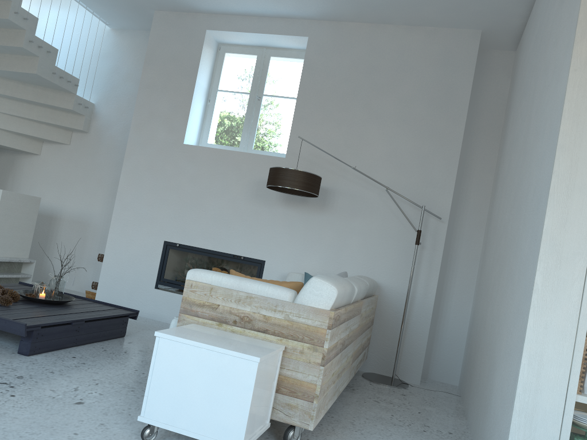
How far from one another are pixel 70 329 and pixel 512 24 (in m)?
4.32

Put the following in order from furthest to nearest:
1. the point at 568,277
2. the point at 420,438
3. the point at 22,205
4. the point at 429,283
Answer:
the point at 22,205
the point at 429,283
the point at 420,438
the point at 568,277

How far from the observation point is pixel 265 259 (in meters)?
4.92

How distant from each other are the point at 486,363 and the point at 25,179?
5782mm

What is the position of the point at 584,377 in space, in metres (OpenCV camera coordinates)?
(1.19, 0.62, 2.08)

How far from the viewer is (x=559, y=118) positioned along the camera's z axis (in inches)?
87.9

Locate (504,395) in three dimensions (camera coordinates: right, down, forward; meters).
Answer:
(0.99, 0.79, 2.38)

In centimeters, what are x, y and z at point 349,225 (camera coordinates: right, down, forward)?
(52, -1, 474)

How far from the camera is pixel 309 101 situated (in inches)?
195

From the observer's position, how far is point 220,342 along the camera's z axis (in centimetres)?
226

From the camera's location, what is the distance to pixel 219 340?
232 cm

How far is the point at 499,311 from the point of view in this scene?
3.00 meters

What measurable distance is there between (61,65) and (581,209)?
6.27 m

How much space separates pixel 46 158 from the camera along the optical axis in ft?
20.8

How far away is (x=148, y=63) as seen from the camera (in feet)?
17.9

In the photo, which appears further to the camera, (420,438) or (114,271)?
(114,271)

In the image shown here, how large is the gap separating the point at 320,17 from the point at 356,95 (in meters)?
0.87

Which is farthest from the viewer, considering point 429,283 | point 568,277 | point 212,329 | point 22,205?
point 22,205

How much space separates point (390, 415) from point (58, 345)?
89.2 inches

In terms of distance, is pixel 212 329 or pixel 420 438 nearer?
pixel 212 329

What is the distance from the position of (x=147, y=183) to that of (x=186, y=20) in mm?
1788

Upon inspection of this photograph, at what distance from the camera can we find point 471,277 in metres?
4.79

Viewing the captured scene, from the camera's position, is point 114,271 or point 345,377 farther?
point 114,271
